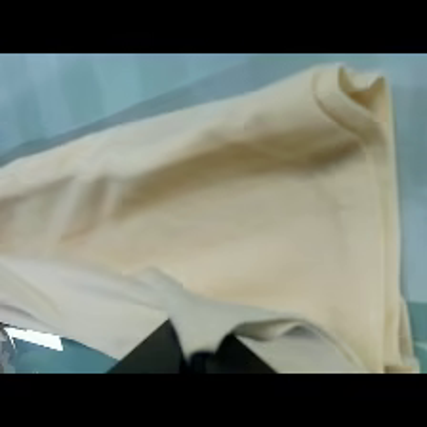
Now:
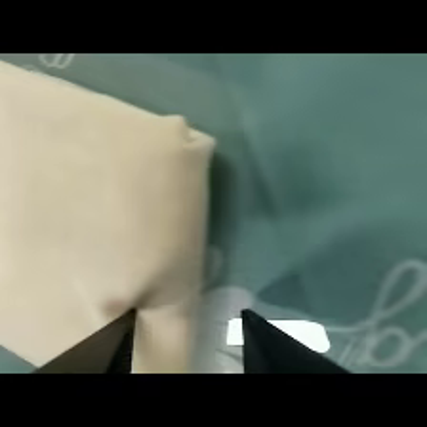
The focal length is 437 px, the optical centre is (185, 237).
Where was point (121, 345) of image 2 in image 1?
on the gripper
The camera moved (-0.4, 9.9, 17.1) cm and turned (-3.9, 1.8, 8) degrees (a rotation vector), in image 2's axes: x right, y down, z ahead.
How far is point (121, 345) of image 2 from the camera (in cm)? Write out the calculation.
Match in image 1: it moves with the camera, so can't triangulate
Depth ~ 15.9 cm
